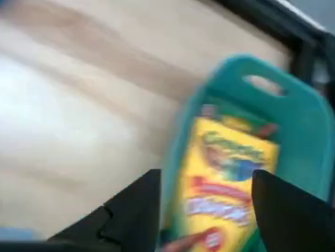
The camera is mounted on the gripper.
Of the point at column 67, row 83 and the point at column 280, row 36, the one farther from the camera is the point at column 280, row 36.
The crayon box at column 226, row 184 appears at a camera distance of 210 millimetres.
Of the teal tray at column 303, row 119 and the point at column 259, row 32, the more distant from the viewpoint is the point at column 259, row 32.
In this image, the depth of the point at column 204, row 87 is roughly 185 millimetres.
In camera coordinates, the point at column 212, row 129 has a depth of 210 millimetres.
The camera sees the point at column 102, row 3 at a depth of 216 millimetres.
